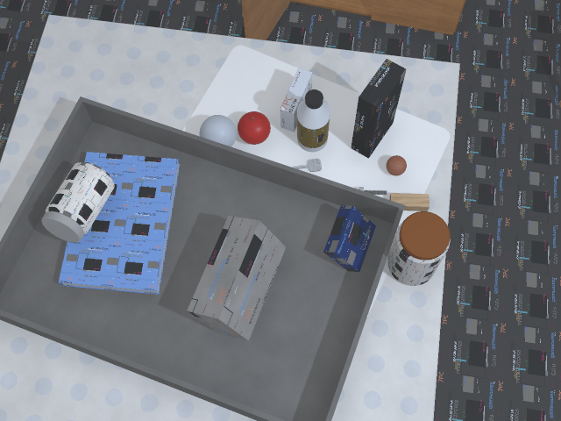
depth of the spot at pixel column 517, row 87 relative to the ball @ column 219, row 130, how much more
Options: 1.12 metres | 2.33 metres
1.12 metres
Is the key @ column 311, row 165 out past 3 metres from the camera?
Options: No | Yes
No
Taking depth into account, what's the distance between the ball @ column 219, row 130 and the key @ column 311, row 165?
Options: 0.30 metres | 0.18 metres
0.18 metres
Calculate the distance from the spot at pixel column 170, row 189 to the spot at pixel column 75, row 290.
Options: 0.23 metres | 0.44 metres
0.23 metres
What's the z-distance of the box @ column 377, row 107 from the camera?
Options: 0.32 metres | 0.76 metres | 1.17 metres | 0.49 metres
1.17 metres
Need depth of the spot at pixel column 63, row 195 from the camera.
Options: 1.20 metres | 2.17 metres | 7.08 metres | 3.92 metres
1.20 metres
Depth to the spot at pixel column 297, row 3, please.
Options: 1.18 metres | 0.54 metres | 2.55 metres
2.55 metres
